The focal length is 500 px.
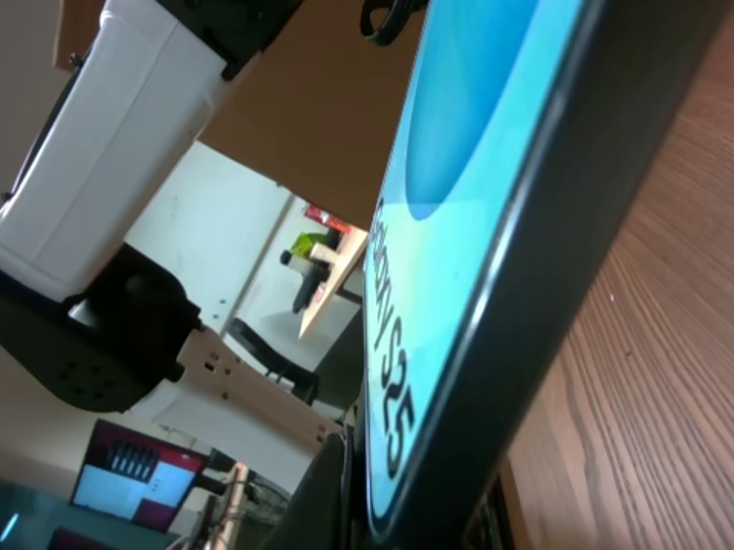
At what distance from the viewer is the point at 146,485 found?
166.0 cm

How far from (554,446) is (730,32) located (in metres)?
0.44

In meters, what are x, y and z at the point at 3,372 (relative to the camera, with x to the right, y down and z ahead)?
(-2.220, 0.594, 3.013)

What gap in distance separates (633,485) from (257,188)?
2628mm

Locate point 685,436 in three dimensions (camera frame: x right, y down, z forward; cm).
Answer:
(22.8, 11.5, 35.1)

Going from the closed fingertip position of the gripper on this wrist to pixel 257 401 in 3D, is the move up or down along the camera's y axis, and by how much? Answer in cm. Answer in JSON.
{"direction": "down", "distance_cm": 5.8}

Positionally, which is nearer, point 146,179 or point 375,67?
point 146,179

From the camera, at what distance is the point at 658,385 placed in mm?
389

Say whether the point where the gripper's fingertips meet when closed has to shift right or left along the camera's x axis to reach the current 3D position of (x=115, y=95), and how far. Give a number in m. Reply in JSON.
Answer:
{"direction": "left", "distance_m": 0.120}

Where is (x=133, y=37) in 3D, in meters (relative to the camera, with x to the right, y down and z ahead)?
(-0.105, -0.107, 0.221)

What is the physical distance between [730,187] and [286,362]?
2684mm

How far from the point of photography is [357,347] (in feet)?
10.78

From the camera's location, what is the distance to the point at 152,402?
0.33m

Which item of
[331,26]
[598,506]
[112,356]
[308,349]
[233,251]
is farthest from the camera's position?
[308,349]

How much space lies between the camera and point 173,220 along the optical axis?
9.395 ft

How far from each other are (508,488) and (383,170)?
52.3cm

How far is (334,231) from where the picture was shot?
103.18 inches

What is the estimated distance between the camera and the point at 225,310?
3.15 m

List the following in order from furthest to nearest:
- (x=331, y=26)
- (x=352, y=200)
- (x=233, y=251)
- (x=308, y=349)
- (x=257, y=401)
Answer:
(x=308, y=349), (x=233, y=251), (x=352, y=200), (x=331, y=26), (x=257, y=401)

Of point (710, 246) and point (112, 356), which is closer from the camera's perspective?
point (112, 356)

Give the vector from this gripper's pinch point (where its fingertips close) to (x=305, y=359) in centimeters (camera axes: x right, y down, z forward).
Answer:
(-41.5, 53.6, 325.0)

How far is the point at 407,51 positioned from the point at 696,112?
38.6 centimetres

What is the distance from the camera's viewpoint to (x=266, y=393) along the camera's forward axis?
375mm

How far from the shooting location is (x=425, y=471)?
0.178 ft

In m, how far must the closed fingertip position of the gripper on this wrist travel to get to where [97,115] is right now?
0.23

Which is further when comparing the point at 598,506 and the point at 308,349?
the point at 308,349

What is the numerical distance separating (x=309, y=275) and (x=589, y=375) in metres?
2.15
